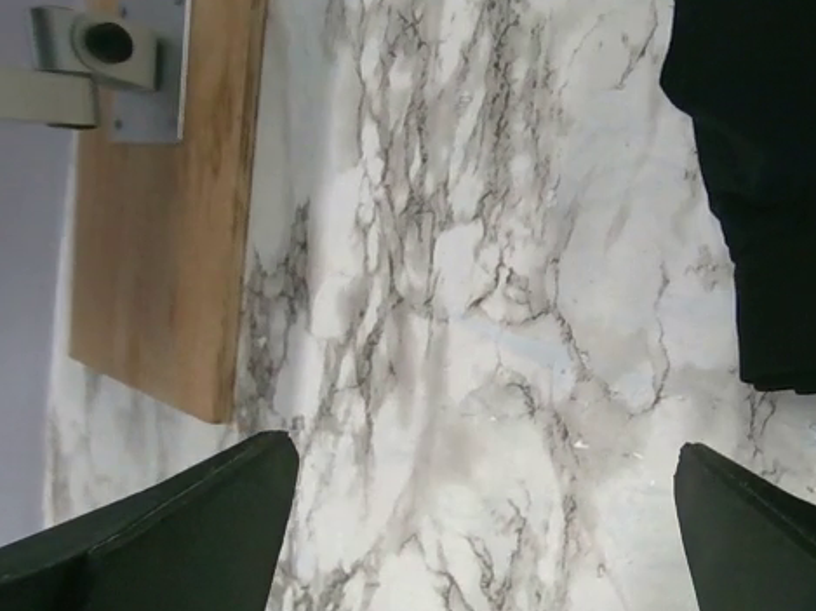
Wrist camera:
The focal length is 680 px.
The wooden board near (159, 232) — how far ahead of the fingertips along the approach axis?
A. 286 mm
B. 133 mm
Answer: A. 286 mm
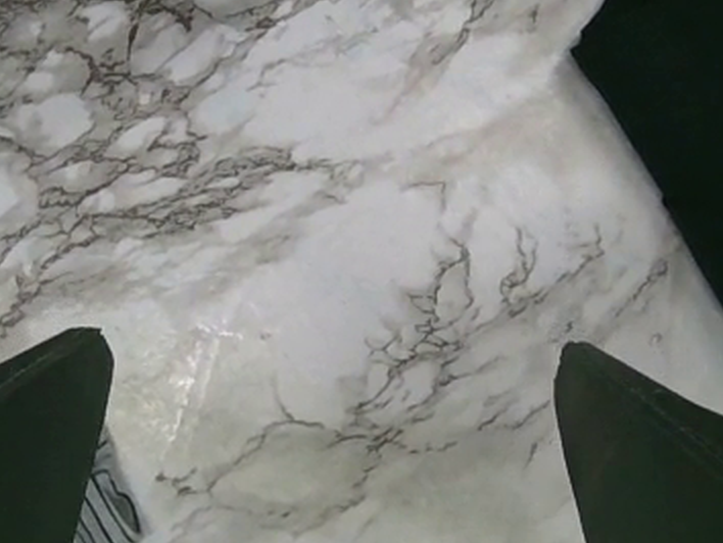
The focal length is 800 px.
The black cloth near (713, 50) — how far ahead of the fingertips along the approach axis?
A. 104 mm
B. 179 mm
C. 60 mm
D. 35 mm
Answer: B. 179 mm
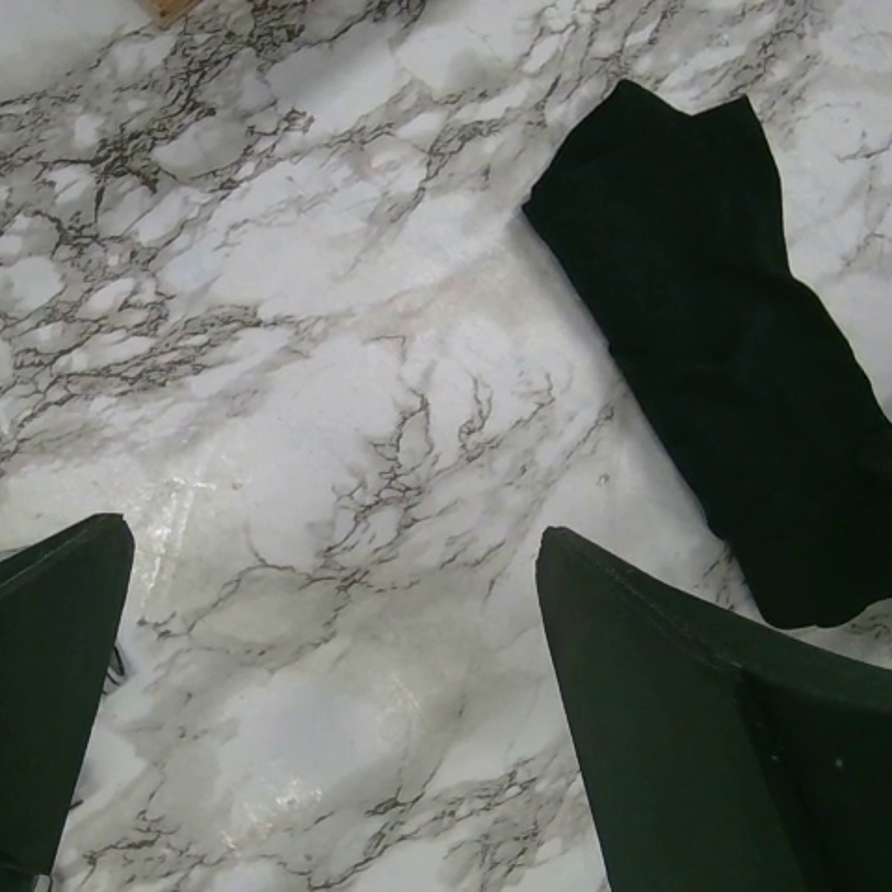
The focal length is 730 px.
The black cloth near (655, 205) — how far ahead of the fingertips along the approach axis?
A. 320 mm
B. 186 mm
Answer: B. 186 mm
